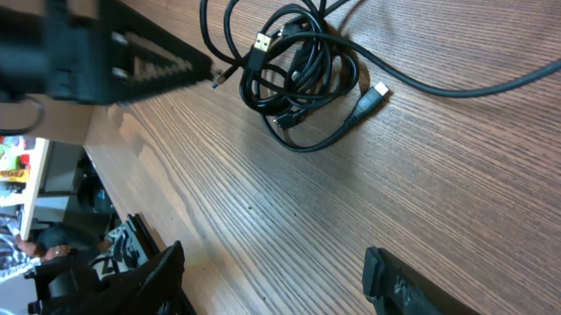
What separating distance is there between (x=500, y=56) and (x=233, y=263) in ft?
1.071

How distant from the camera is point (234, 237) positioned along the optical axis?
350 mm

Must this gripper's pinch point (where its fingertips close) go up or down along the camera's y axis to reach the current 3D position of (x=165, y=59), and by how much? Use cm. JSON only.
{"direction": "up", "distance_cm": 10.1}

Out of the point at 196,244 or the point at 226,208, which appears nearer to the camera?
the point at 226,208

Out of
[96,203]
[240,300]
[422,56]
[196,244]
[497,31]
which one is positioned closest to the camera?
[497,31]

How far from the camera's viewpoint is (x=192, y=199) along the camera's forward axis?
415mm

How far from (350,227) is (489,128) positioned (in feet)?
0.426

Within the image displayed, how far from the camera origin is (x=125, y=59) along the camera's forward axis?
6.98 inches

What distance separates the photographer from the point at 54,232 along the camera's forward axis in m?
2.187

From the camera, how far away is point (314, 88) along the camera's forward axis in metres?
0.276

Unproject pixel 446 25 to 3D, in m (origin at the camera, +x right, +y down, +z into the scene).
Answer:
(0.128, -0.099, 0.213)

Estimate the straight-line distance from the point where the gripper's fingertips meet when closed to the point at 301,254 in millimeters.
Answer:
199

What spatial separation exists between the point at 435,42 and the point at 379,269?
7.94 inches

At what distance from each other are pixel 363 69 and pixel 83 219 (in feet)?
8.785

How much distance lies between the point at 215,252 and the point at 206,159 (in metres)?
0.126

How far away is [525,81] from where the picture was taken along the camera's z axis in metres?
0.179

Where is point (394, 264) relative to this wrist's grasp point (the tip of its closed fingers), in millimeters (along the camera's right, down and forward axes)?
(32, -5, -17)

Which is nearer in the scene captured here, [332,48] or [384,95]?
[384,95]

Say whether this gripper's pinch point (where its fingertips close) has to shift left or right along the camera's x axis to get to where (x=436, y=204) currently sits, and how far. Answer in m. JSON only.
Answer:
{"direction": "right", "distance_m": 0.118}

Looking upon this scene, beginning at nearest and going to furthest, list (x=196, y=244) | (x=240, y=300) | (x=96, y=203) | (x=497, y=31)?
1. (x=497, y=31)
2. (x=240, y=300)
3. (x=196, y=244)
4. (x=96, y=203)

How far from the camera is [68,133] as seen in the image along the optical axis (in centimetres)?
75.4

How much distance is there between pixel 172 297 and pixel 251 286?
10.30 inches

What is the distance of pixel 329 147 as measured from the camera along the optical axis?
0.893 feet

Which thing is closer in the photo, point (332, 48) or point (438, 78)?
point (438, 78)

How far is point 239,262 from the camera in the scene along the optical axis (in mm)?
341

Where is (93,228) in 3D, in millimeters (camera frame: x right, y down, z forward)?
(-1536, 602, 2349)

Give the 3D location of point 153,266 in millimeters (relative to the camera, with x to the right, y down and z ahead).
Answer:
(-33, 30, 76)
